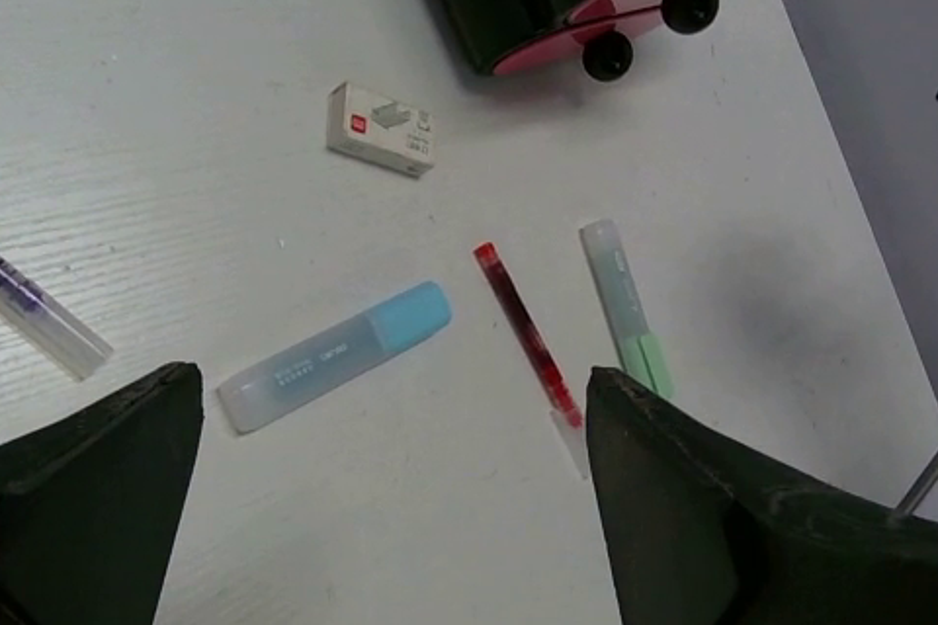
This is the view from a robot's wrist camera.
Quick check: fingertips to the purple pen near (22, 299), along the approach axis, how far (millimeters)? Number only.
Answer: 91
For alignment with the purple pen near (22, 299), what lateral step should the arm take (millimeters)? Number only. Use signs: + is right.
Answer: -138
